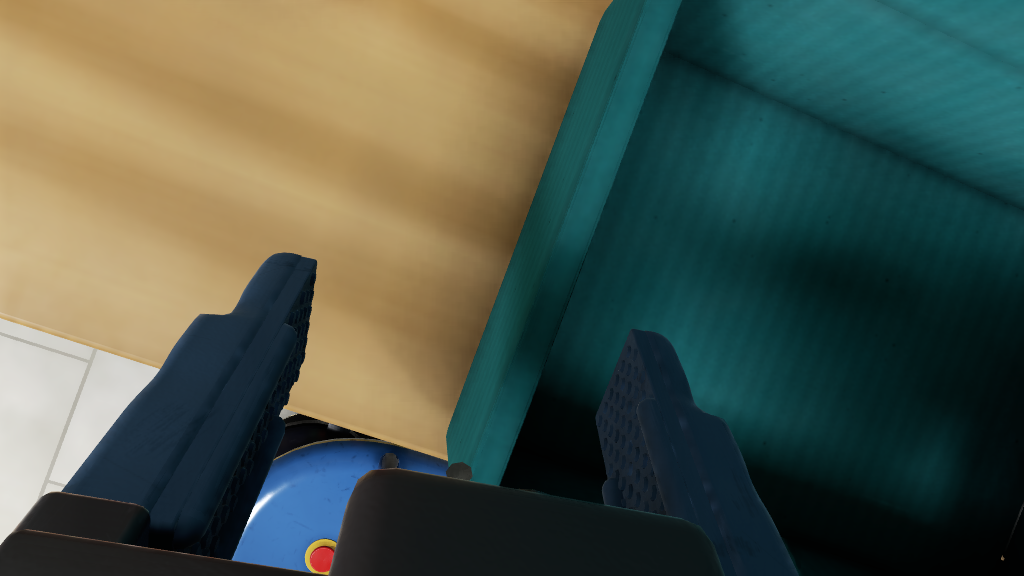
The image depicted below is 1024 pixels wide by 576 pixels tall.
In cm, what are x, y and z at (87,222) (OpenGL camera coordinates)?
(-15.3, 2.4, -23.9)

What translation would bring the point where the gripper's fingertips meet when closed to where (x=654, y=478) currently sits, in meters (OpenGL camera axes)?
(0.038, -0.023, 0.033)

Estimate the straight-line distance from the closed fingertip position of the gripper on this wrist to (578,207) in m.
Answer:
0.047

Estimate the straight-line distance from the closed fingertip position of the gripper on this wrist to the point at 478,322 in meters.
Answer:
0.104

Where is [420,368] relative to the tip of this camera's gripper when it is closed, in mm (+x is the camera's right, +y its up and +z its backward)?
(-25, -18, -101)

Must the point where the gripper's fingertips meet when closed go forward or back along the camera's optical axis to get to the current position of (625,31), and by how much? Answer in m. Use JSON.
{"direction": "forward", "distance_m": 0.026}

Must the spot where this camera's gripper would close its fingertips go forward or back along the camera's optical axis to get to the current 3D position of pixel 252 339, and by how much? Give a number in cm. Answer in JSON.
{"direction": "back", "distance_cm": 4.2}

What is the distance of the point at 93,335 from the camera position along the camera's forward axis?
24.0 centimetres

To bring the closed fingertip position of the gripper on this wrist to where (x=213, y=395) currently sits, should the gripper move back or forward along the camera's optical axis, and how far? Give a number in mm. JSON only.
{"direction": "back", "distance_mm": 57}

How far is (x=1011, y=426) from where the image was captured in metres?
0.280

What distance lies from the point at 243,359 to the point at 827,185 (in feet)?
0.766

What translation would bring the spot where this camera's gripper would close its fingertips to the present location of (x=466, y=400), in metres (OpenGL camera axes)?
(-0.005, -0.025, -0.068)

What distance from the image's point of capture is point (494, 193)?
10.24 inches

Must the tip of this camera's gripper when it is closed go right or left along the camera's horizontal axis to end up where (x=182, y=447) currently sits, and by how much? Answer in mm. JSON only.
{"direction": "left", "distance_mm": 34}

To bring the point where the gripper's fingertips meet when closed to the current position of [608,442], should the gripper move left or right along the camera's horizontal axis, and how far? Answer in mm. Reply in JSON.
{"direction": "right", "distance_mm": 33}

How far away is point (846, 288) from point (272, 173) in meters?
0.229

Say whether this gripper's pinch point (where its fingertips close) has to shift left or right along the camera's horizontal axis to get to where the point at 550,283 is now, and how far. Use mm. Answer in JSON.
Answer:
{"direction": "right", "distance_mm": 21}

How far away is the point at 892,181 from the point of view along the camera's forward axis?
0.871ft

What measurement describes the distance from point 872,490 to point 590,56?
0.209 m

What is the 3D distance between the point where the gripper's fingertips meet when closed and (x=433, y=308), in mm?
103
